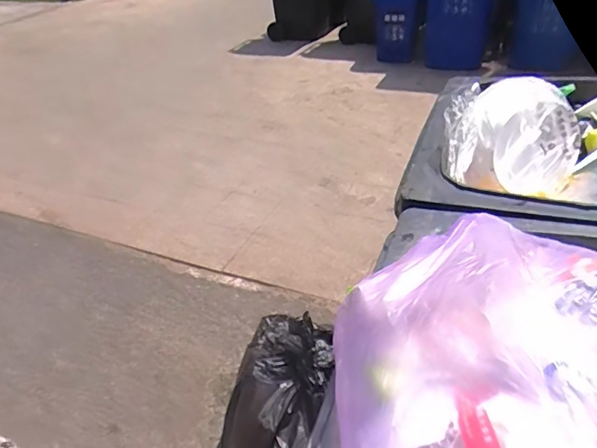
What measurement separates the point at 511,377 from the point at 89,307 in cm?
186.8

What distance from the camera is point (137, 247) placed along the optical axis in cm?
221.9

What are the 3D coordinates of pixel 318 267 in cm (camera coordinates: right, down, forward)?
(8.5, 18.9, 220.9)

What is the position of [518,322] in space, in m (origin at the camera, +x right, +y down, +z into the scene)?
(0.146, 0.066, 0.345)

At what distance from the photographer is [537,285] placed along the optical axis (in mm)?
354

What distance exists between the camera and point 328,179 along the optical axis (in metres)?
2.596

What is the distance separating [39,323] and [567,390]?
1.906 metres

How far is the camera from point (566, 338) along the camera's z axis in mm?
324

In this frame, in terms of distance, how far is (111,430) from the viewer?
1.483 meters

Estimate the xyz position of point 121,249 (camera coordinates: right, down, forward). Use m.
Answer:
(-0.770, 0.110, 2.152)

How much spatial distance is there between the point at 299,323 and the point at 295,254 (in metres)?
0.983

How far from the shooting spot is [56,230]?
2.206 meters

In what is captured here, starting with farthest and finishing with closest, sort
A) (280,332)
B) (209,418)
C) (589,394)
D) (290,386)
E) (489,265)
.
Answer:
(209,418) > (280,332) > (290,386) > (489,265) > (589,394)

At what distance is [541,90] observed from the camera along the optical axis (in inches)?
33.61

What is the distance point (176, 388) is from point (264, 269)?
672 mm

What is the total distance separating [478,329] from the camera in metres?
0.358

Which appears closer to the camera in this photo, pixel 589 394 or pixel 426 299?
pixel 589 394

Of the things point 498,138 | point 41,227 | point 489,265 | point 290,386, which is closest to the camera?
point 489,265

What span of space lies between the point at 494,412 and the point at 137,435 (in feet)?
4.614

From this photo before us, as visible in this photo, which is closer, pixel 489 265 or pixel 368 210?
pixel 489 265

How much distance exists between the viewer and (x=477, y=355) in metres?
0.345

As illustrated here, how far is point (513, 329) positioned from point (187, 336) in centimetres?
161.2

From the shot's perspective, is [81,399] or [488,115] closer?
[488,115]
